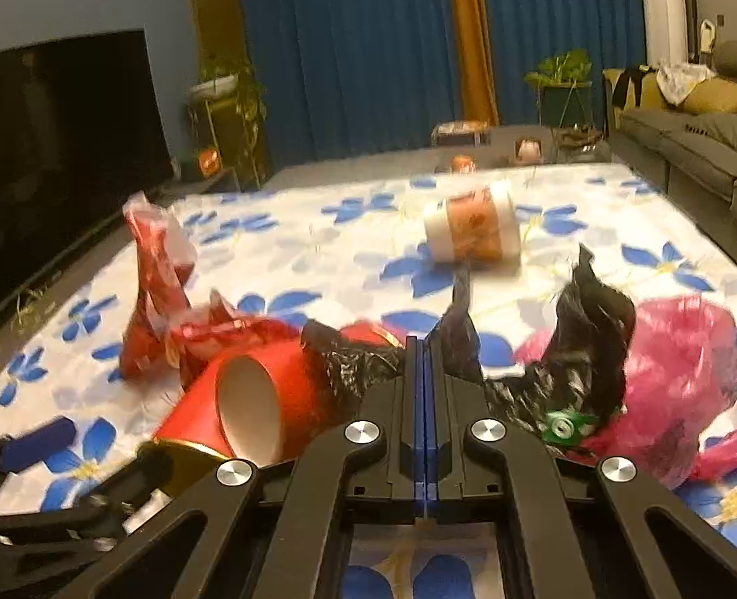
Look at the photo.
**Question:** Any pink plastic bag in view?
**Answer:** Yes.

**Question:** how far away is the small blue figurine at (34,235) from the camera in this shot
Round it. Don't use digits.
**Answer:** Can't see any small blue figurine.

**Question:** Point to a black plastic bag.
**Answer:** (584,347)

